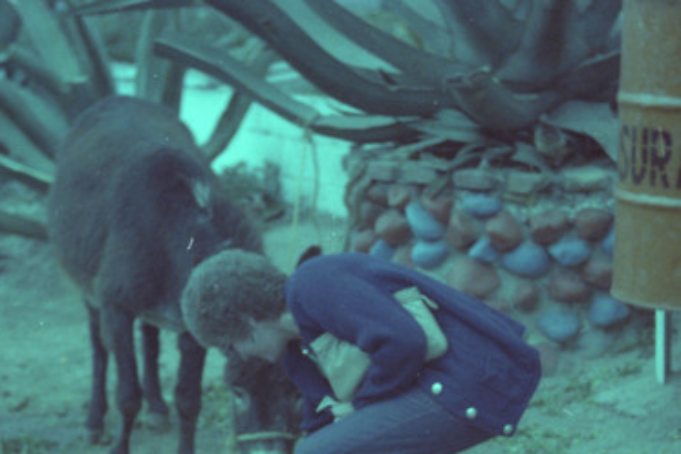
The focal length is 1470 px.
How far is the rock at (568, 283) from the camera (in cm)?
656.2
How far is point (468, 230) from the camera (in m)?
6.711
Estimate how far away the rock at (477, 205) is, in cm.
664.1
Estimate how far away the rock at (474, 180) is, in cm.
664.5
